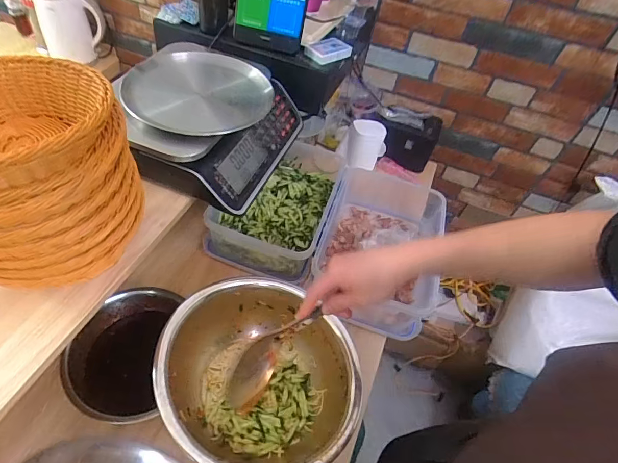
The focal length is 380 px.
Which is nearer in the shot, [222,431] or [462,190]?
[222,431]

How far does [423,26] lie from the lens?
974 millimetres

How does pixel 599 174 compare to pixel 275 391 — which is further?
pixel 599 174

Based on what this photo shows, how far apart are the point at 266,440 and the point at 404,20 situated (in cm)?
97.1

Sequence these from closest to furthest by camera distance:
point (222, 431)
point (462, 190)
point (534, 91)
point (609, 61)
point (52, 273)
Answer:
1. point (52, 273)
2. point (222, 431)
3. point (609, 61)
4. point (534, 91)
5. point (462, 190)

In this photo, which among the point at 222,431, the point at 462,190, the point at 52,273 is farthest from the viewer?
the point at 462,190

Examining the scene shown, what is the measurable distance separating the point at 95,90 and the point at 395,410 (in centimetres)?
134.6

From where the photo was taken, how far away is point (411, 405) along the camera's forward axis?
1.36 m

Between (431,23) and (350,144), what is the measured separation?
1.125ft

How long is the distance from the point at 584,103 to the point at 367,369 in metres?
0.79

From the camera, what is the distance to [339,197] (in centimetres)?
86.7

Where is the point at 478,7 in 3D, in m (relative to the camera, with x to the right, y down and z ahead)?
(0.365, -0.487, 0.876)

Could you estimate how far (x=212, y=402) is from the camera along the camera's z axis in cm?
57.9

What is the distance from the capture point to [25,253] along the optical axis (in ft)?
1.18

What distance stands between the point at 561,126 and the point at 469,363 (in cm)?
76.4

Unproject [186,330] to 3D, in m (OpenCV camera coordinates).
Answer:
(-0.200, 0.160, 0.602)

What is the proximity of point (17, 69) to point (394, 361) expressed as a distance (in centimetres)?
129.6

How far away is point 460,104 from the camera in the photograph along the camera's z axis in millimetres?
1061

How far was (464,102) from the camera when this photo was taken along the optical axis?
1051 mm

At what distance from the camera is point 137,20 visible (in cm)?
114.8

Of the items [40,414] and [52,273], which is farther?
[40,414]

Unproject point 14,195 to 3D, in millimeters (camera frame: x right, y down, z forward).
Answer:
(-261, -32, 315)

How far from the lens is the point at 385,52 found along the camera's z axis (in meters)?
1.03
